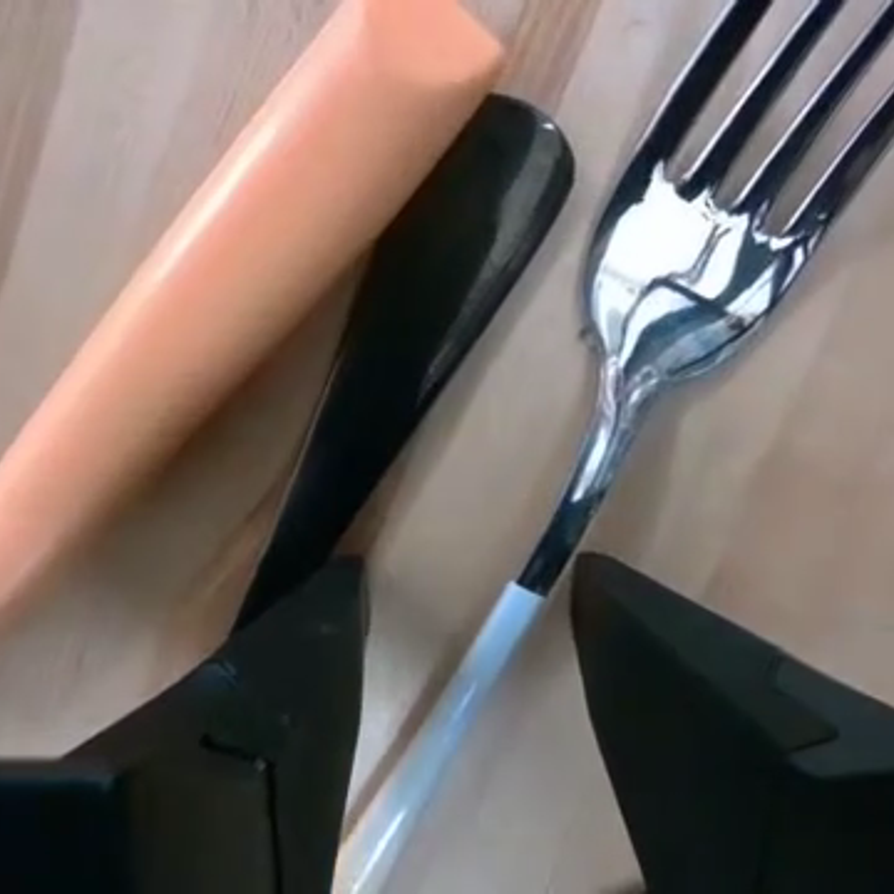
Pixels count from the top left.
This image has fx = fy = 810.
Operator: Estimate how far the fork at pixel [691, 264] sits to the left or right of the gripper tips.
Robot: right by 2cm
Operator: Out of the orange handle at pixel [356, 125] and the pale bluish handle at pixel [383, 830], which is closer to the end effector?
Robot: the pale bluish handle
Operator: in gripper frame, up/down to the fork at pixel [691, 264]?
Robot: up by 4cm
